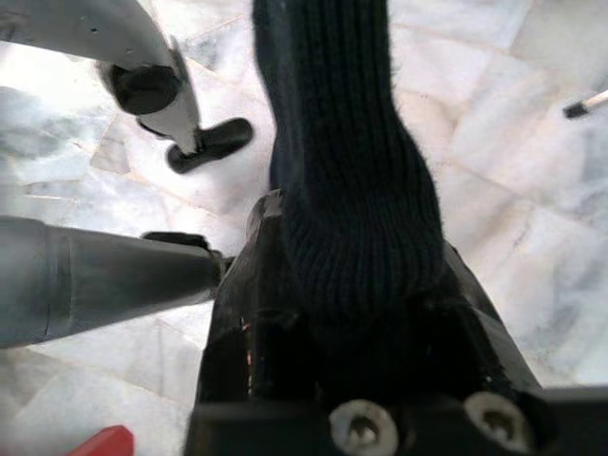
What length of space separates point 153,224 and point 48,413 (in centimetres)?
44.3

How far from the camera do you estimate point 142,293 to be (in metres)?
0.324

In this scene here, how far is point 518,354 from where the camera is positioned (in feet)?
0.211

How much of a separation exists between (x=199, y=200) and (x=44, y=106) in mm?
428

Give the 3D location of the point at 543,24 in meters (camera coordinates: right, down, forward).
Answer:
(0.509, -0.423, 0.808)

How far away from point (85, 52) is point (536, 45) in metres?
0.849

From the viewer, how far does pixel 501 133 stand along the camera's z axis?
771mm

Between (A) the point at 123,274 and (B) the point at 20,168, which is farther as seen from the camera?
(B) the point at 20,168

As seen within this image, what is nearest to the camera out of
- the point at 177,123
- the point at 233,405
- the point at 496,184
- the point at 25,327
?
the point at 233,405

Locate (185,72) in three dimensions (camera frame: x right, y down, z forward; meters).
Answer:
(-0.147, -0.189, 0.476)

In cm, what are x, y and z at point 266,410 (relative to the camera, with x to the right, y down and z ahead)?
(-0.6, 3.0, 6.0)

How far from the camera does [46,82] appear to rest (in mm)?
861

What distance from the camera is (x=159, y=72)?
41.9 centimetres

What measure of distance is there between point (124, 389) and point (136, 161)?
0.466 metres

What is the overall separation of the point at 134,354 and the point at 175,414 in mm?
146

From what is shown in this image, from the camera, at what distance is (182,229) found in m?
0.775

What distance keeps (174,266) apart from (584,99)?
0.854 metres

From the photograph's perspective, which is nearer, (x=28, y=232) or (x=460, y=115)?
(x=28, y=232)

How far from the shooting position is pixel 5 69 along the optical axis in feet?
2.878

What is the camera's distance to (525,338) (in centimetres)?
71.2

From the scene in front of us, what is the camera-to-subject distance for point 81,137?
2.701 ft

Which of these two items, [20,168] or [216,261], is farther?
[20,168]

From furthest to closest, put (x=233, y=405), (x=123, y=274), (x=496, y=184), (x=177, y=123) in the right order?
1. (x=496, y=184)
2. (x=177, y=123)
3. (x=123, y=274)
4. (x=233, y=405)
